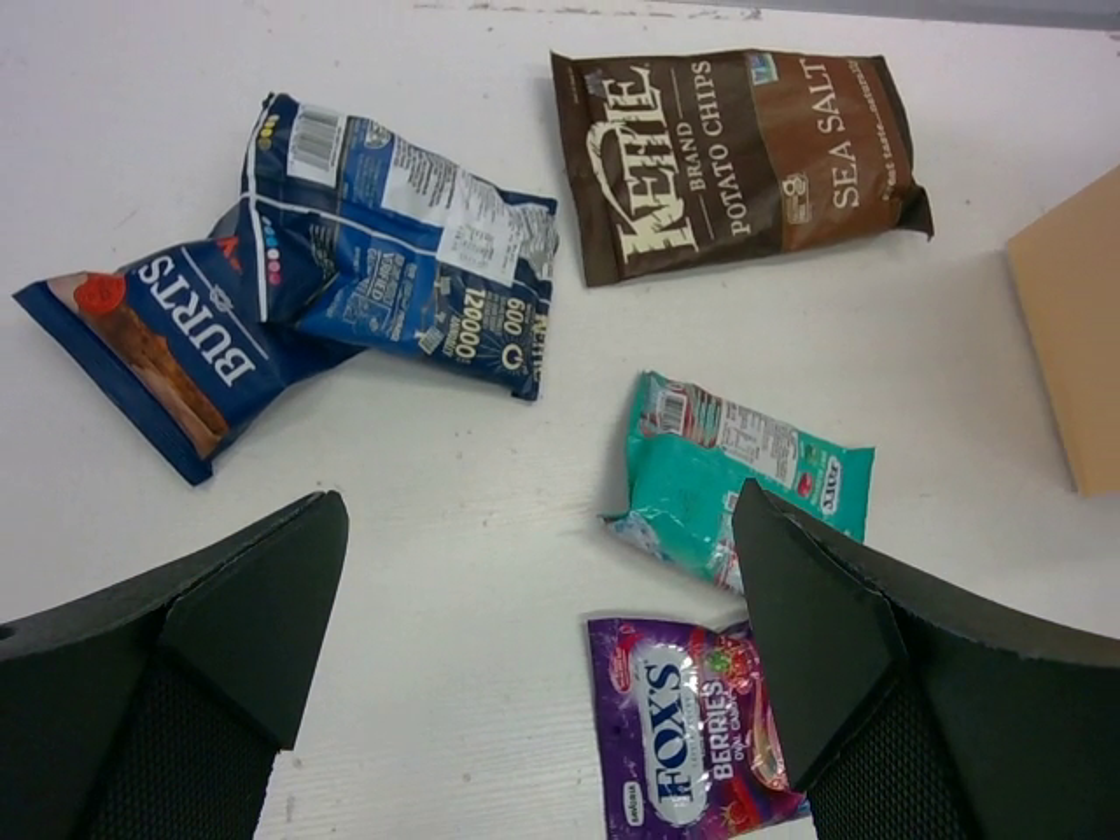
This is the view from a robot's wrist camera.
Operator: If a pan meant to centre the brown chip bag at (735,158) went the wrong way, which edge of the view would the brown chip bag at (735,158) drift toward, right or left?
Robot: right
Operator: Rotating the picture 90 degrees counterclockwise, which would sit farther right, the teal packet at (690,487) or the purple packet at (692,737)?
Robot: the purple packet
